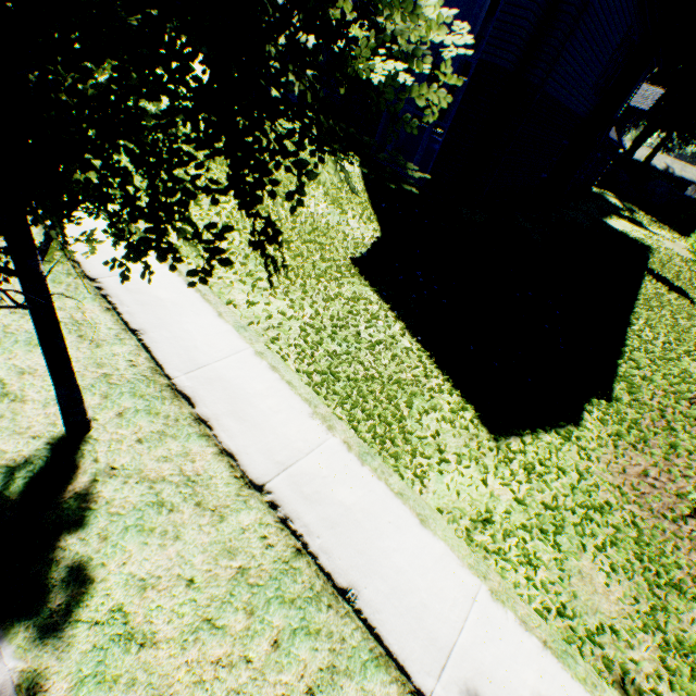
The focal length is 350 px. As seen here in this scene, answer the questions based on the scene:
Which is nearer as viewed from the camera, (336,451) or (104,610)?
(104,610)

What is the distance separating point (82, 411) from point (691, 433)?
9185 millimetres

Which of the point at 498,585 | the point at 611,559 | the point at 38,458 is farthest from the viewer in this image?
the point at 611,559

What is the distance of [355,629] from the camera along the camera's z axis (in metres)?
3.00

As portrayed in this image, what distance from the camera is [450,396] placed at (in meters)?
5.71

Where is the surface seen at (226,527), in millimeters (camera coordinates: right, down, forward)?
(-1137, 1687, 3262)

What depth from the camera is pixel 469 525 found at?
4176 mm

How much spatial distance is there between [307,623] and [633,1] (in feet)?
61.8

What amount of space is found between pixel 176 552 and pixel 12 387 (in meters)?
2.48

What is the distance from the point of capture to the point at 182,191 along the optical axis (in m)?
1.62

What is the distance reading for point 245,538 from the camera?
324 cm

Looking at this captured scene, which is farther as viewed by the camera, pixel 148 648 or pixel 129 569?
pixel 129 569

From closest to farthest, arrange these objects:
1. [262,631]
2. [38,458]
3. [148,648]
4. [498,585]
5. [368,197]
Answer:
[148,648] < [262,631] < [38,458] < [498,585] < [368,197]

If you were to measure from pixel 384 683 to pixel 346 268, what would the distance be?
6.68m

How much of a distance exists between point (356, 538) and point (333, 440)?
1143 millimetres

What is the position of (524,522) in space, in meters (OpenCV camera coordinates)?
(2.26, 2.23, 4.45)

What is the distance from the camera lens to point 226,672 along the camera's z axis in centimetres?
257

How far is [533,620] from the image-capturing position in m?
3.51

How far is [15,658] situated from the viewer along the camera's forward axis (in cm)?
231

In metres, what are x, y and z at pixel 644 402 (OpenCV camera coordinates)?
(5.55, 1.03, 6.52)

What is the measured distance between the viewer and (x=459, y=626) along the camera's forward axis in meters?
3.27

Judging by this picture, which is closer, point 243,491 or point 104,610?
point 104,610

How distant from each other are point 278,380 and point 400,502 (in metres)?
2.20
